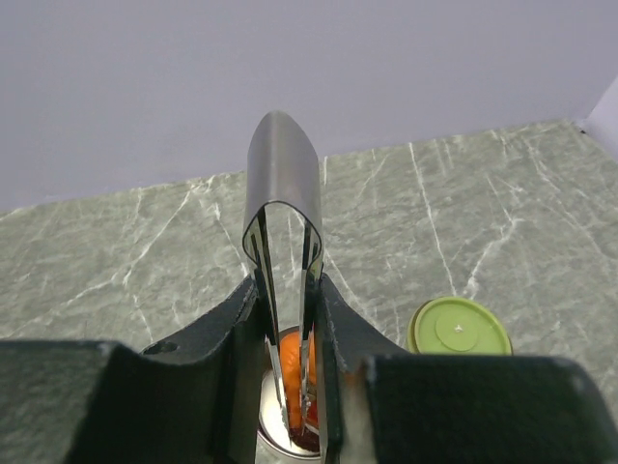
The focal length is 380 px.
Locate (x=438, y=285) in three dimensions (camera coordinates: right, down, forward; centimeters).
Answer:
(16.3, 6.4, 47.0)

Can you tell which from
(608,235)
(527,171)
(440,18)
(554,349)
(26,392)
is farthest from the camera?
(527,171)

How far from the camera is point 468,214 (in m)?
0.545

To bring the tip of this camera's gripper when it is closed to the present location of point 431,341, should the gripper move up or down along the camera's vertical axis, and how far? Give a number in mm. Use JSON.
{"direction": "down", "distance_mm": 101}

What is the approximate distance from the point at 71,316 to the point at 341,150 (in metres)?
0.437

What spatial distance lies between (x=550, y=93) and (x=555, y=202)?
0.214 meters

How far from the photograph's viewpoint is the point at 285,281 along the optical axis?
0.464 meters

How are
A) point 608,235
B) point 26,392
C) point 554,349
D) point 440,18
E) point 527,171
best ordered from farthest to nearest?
point 527,171, point 608,235, point 440,18, point 554,349, point 26,392

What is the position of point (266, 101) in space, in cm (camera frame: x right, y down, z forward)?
(-5.6, -18.0, 51.0)

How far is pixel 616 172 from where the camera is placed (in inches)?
24.19

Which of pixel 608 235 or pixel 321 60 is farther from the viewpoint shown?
pixel 608 235

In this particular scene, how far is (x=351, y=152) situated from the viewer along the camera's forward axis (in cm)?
61.5

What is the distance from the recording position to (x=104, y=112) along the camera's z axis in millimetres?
462

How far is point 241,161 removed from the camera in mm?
573

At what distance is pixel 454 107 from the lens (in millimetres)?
611

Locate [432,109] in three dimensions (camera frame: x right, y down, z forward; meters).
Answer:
(0.199, -0.199, 0.601)

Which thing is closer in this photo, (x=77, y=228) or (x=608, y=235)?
(x=77, y=228)

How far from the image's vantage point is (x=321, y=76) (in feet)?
1.659

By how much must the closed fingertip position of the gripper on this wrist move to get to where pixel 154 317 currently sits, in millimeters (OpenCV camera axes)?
(-168, 77, 279)

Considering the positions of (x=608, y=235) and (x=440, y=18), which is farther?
(x=608, y=235)

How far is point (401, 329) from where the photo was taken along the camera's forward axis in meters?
0.433

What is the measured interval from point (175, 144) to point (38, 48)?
0.582 feet

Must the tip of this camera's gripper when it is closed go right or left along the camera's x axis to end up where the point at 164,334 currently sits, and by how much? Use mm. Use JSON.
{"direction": "left", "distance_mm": 152}

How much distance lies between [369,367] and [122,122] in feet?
1.724

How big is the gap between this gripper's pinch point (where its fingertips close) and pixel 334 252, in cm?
34.5

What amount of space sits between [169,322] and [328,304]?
368 millimetres

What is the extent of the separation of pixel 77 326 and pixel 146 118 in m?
0.264
